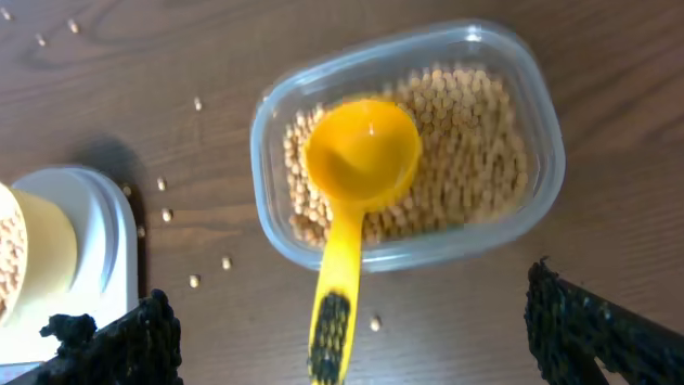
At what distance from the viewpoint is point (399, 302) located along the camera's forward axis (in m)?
0.240

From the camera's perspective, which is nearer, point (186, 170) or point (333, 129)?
point (333, 129)

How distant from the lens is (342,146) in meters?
0.213

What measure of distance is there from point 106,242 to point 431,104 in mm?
263

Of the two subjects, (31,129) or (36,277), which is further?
(31,129)

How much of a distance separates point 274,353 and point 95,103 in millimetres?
302

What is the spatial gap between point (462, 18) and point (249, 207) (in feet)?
0.723

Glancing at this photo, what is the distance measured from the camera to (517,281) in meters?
0.224

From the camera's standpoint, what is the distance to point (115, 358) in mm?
68

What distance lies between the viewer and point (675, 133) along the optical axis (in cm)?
21.8

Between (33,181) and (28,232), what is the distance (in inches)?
3.65

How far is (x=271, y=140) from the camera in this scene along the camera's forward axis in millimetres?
212

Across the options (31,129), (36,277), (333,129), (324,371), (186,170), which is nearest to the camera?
(324,371)

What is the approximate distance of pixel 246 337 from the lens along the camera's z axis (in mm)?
264

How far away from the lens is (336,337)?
0.165 m

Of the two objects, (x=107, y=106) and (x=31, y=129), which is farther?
(x=31, y=129)

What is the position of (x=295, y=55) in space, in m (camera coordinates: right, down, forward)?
(-0.040, -0.116, 0.298)

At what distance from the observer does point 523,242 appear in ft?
0.747

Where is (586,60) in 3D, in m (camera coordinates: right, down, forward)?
(0.168, -0.091, 0.239)

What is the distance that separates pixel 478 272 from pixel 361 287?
7.9 centimetres

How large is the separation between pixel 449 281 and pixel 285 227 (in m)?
0.116

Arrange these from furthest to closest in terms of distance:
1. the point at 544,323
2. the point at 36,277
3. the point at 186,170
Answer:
the point at 186,170
the point at 36,277
the point at 544,323

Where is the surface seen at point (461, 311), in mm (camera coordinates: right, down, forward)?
(78, 78, 229)
